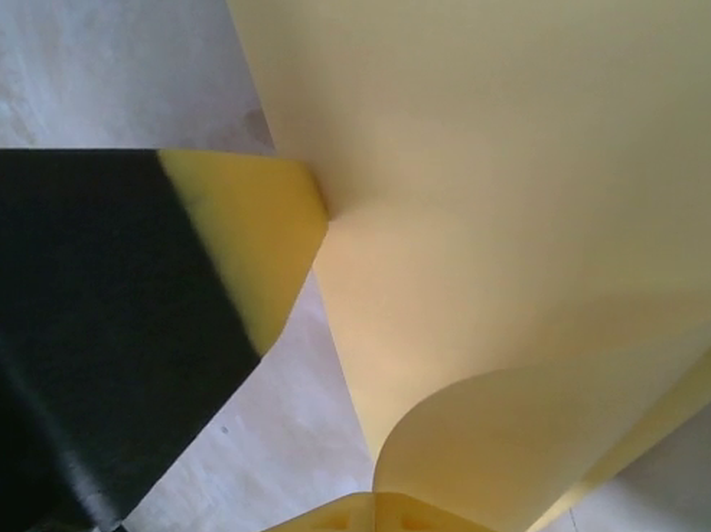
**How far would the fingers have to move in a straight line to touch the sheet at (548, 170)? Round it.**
6 centimeters

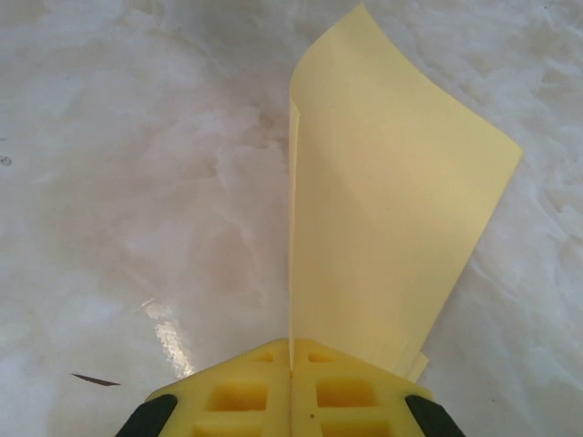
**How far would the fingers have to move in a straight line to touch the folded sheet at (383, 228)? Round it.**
7 centimeters

